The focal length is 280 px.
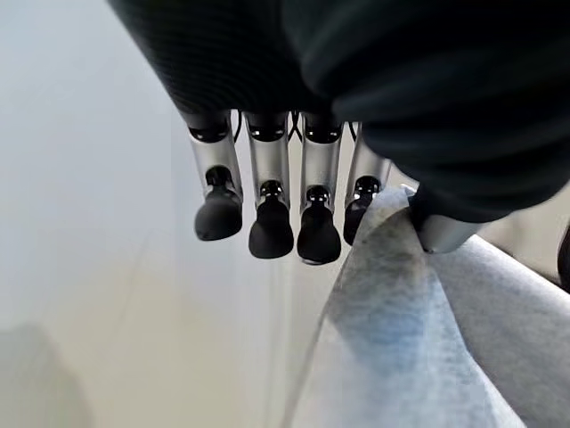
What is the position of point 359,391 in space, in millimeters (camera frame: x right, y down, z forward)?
(15, 35, 61)

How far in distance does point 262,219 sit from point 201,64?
7.6 cm

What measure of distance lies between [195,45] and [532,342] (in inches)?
6.01

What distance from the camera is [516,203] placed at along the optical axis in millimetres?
65

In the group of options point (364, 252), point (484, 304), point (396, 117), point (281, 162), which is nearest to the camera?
point (396, 117)

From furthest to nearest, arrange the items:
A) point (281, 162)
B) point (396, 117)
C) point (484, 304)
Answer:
point (281, 162), point (484, 304), point (396, 117)

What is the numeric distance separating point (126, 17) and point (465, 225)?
0.11m

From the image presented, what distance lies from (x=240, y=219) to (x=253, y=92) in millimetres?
60

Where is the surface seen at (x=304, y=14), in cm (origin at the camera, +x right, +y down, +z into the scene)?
(0.2, -4.1, 5.3)

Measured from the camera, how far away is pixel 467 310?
11.6 centimetres

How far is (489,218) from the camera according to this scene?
0.08 meters

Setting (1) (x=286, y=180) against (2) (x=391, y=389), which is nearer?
(2) (x=391, y=389)

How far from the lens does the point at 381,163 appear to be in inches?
4.99

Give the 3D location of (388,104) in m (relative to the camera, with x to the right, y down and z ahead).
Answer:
(0.019, -0.025, 0.056)

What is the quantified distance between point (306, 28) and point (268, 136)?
2.97 inches

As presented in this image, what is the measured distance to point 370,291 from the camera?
3.15 inches

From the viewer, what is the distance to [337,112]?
6.6 centimetres

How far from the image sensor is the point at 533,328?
0.11 m

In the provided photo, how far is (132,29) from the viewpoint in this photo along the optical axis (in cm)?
6.5

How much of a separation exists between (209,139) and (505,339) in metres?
0.14

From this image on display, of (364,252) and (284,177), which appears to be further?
(284,177)

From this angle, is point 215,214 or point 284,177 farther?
point 284,177

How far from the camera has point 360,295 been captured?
0.263 ft
